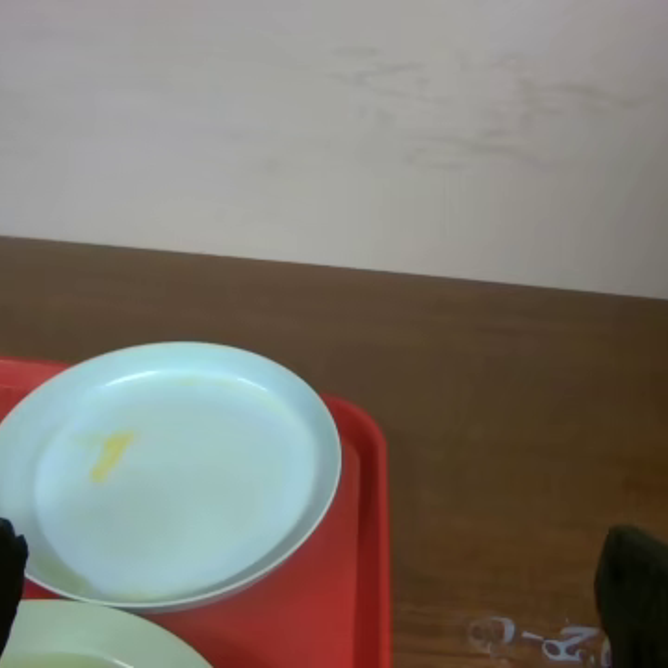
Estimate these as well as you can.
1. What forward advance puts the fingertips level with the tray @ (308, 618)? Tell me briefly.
The remaining forward travel before the fingers are even with the tray @ (308, 618) is 4.7 in.
